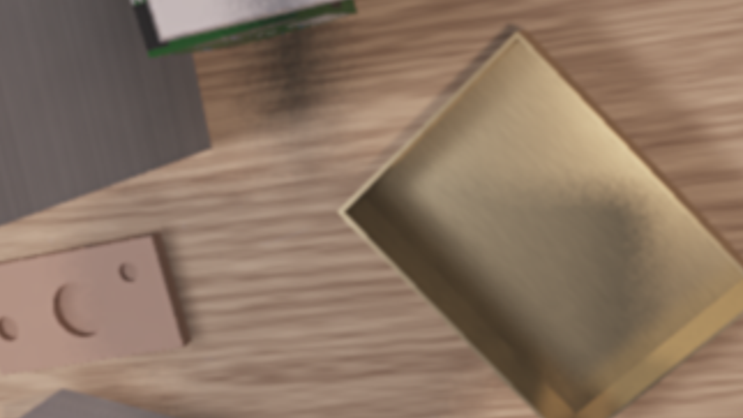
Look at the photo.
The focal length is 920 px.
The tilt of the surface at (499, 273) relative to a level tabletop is 0 deg.
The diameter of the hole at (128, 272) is 0.4 inches.
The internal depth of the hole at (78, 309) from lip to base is 0.3 inches.
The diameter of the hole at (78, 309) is 1.3 inches.
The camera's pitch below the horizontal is 70 deg.
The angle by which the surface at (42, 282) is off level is 1 deg.
